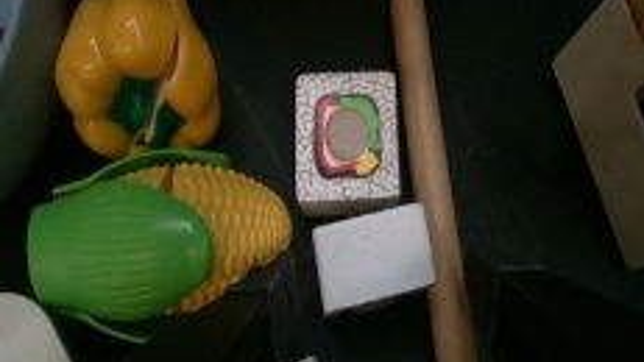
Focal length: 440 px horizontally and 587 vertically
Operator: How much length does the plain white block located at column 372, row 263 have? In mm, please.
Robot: It's 36 millimetres long.
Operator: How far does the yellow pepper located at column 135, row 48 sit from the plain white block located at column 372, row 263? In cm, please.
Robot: Just about 9.1 centimetres.
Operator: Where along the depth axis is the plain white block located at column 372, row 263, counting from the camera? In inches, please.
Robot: Close to 5.5 inches.
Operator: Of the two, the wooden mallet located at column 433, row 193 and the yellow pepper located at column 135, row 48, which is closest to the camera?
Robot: That would be the yellow pepper.
